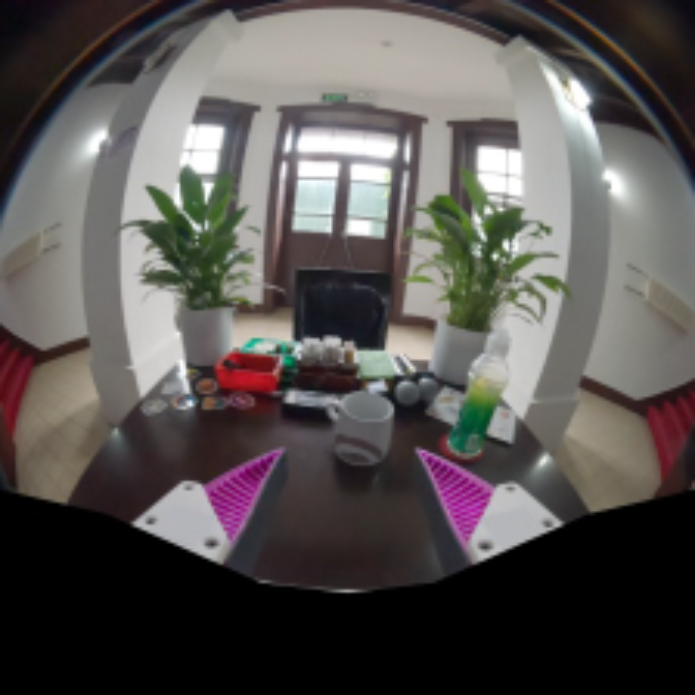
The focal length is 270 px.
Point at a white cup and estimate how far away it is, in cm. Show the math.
Pixel: (367, 442)
Edge pixels: (336, 428), (392, 428)
Size in pixels = 392 − 336 = 56 px
Actual size ≈ 8.5 cm
Depth = focal length × actual size ÷ size in pixels = 270 × 8.5 ÷ 56 = 41.0 cm
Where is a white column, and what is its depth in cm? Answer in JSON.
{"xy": [535, 392], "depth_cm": 111.7}
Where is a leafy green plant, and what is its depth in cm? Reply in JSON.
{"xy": [494, 280], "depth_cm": 62.2}
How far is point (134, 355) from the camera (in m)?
1.051
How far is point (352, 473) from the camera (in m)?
0.392
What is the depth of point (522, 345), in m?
1.247
